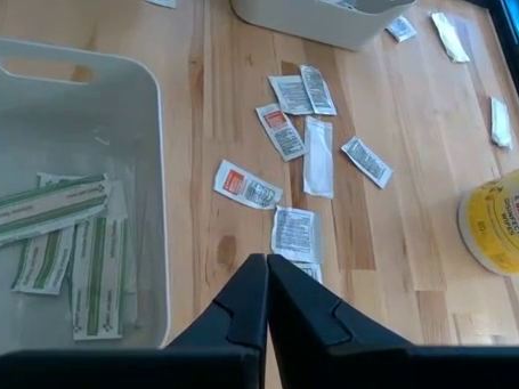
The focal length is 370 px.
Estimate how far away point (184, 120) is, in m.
0.34
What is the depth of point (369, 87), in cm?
44.6
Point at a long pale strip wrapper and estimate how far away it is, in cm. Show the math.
Pixel: (37, 211)
Edge pixels: (41, 188), (51, 230)
Apparent size = sqrt((51 - 41)^2 + (230 - 188)^2) = 43 px
Real size ≈ 3.3 cm
Distance from the camera = focal length * real size / apparent size = 370 * 3.3 / 43 = 28.4 cm
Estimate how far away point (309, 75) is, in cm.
41.4
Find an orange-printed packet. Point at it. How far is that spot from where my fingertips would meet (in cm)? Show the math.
Where the fingertips would meet: at (270, 266), depth ≈ 10.9 cm
Orange-printed packet: at (236, 185), depth ≈ 33.6 cm
Forward = object depth - fingertip depth = 33.6 - 10.9 = 22.7 cm
Right of the fingertips ≈ -0.9 cm
Down from the fingertips ≈ -3.5 cm
Total distance = sqrt(forward^2 + right^2 + down^2) = sqrt(22.7^2 + (-0.9)^2 + (-3.5)^2) = 23.0 cm
